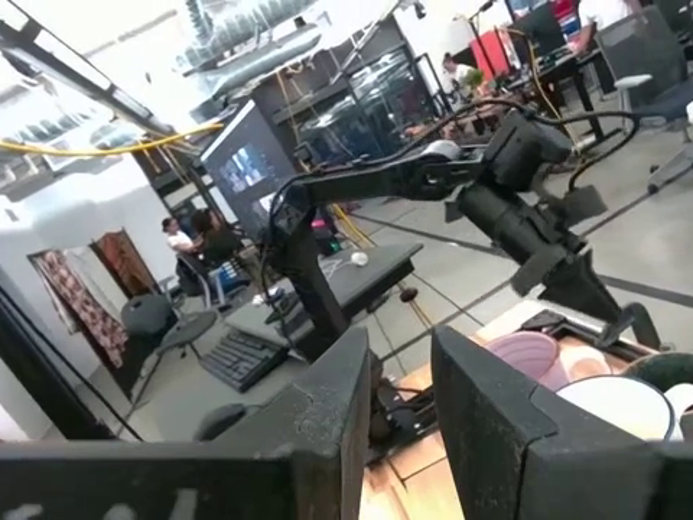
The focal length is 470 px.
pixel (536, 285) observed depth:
0.45 m
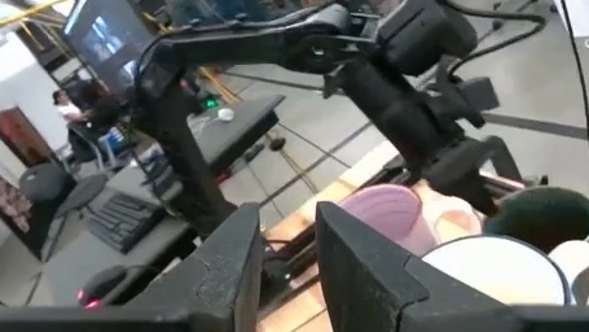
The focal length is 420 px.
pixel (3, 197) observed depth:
4.07 m
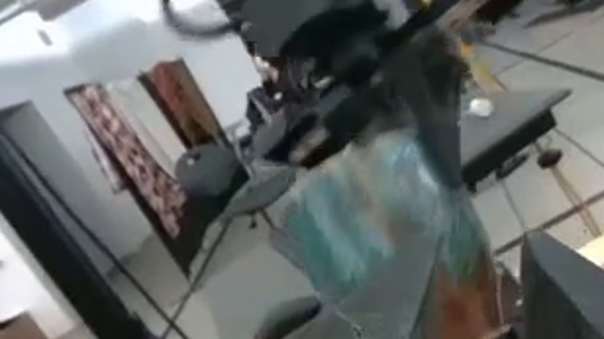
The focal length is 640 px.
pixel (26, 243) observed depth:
0.73 m
